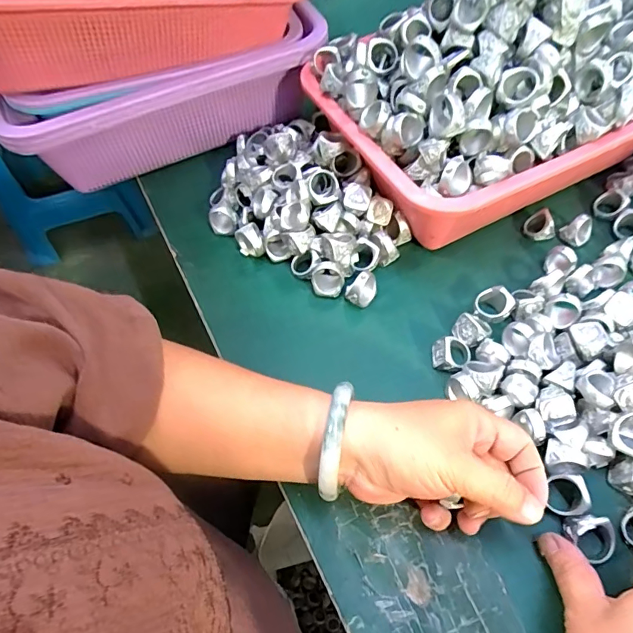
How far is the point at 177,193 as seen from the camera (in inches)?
18.93

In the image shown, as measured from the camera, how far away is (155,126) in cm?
42.9

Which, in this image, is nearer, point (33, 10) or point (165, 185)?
point (33, 10)

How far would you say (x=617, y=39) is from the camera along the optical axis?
392 millimetres

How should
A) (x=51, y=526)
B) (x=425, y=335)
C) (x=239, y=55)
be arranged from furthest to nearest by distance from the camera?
(x=239, y=55)
(x=425, y=335)
(x=51, y=526)

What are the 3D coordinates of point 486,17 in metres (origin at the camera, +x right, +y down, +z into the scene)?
(0.121, -0.208, 0.346)

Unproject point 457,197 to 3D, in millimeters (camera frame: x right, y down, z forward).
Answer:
(100, -83, 337)

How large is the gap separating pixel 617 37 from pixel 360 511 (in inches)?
16.64

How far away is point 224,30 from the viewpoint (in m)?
0.410

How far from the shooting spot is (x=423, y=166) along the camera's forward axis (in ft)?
1.168

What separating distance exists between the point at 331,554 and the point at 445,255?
26.0 centimetres

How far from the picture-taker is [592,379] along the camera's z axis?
30.3cm

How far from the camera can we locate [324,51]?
16.49 inches

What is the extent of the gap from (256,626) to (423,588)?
128mm

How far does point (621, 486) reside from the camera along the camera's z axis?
0.915 ft

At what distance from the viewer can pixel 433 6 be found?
373 millimetres

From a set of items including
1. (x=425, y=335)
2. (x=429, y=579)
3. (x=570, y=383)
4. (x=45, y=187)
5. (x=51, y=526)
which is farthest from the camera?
(x=45, y=187)

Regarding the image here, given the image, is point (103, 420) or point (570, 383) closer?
point (103, 420)

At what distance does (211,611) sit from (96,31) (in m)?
0.399

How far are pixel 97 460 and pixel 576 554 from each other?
0.261m

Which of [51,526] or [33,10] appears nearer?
[51,526]

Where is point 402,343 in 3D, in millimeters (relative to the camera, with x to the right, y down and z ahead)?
(67, 23, 362)

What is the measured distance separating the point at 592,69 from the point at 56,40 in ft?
1.302
